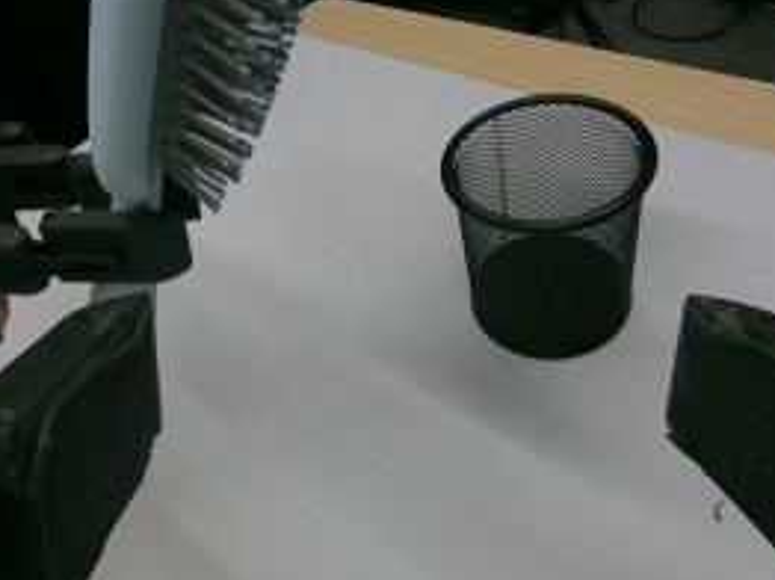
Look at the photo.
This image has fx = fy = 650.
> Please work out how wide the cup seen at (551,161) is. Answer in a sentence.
I'd say 7.3 cm.
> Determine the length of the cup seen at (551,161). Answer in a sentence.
That's around 12.7 cm.
